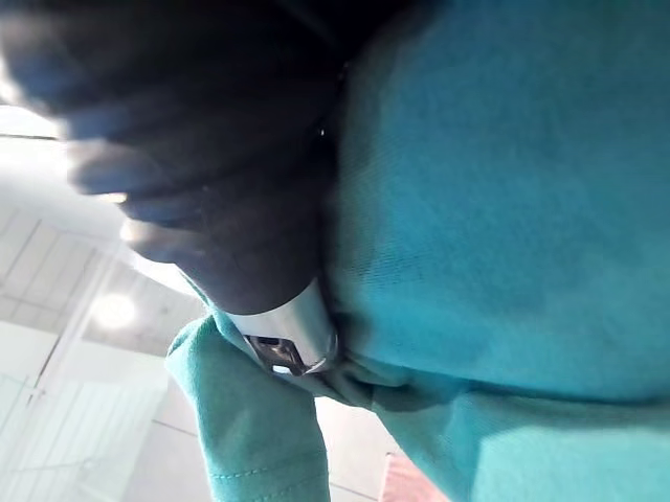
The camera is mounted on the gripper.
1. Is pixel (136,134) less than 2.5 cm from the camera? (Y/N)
N
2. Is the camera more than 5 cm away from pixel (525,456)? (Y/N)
Y
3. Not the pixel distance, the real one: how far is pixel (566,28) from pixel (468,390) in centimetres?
approximately 8.7 cm
